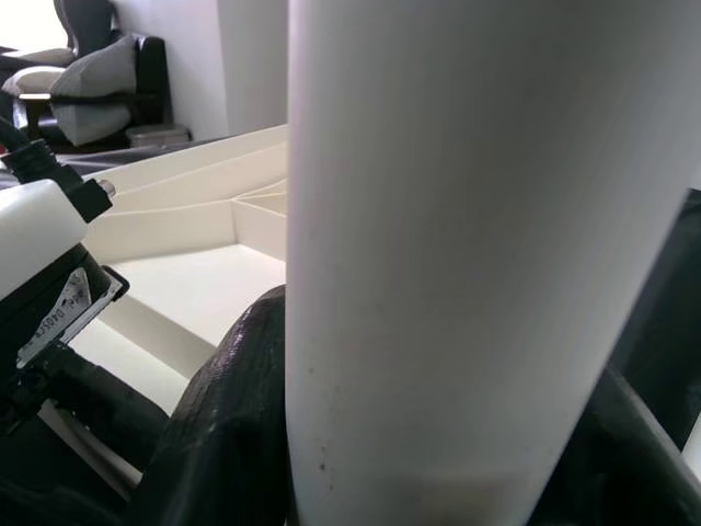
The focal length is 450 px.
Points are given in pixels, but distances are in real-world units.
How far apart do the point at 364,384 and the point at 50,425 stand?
0.174 metres

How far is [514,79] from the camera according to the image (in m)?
0.040

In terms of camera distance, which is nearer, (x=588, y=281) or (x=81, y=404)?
(x=588, y=281)

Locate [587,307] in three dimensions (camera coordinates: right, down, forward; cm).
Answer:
(2.8, 0.6, 5.2)

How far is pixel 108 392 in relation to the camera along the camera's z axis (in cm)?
16.5

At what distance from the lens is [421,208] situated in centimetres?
4.7

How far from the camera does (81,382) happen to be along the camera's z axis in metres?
0.161

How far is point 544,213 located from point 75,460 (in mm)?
188

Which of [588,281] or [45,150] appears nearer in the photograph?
[588,281]

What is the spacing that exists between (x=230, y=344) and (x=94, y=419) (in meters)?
0.132

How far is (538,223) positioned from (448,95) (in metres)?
0.016

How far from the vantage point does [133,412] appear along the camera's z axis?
0.166m

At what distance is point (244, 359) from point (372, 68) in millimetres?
40

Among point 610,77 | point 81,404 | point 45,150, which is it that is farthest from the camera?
point 81,404

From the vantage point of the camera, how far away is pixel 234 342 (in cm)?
6.6

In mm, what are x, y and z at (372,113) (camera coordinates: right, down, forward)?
(2, -15, 46)

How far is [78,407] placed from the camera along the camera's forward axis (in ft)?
0.533

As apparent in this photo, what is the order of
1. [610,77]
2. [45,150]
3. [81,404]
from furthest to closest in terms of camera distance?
[81,404] > [45,150] > [610,77]

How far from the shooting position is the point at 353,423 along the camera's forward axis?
53 millimetres

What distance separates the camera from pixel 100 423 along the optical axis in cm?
16.3

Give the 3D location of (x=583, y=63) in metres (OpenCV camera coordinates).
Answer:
(0.021, -0.017, 0.039)

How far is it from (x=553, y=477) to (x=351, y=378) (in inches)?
1.24

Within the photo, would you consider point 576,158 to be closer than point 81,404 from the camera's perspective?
Yes
